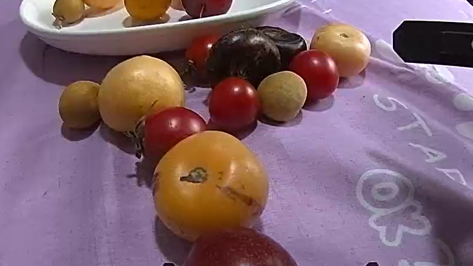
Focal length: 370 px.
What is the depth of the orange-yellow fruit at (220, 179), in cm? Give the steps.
True span ≈ 4.1 cm
Edge pixels: (154, 199), (264, 167)
Span in the image = √((264 − 154)² + (199 − 167)²) = 115 px
Distance from the camera = focal length × true span ÷ span in the image = 370 × 4.1 ÷ 115 = 13.2 cm
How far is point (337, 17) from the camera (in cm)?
32.3
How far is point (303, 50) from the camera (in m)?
0.228
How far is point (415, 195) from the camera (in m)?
0.175
